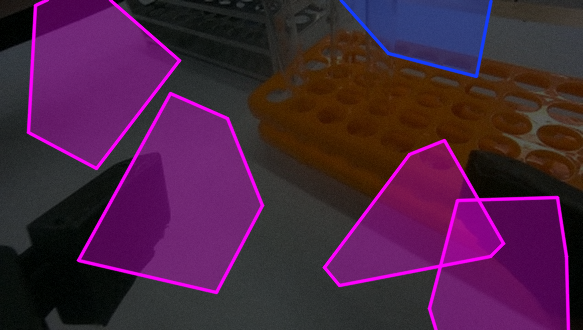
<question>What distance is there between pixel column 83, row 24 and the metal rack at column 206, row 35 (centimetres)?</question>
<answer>Roughly 32.9 cm</answer>
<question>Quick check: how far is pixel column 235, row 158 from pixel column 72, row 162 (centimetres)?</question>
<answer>Roughly 14.9 cm</answer>
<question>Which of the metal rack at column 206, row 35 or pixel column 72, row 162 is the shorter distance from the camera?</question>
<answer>Pixel column 72, row 162</answer>
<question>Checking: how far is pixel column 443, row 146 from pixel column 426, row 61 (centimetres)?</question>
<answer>Roughly 10.8 cm</answer>
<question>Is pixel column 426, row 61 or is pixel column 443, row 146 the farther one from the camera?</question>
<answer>Pixel column 426, row 61</answer>
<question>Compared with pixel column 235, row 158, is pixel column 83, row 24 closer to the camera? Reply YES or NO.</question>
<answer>NO</answer>
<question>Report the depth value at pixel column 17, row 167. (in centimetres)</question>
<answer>Roughly 26.5 cm</answer>
